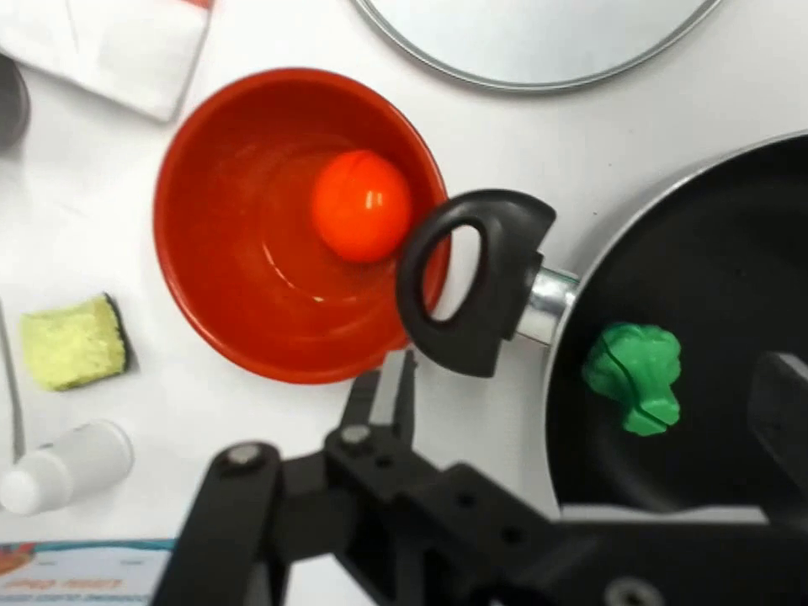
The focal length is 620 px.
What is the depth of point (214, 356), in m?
0.402
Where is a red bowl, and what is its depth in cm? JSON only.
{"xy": [237, 252], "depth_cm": 37.0}
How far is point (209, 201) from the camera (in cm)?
35.2
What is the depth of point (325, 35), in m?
0.359
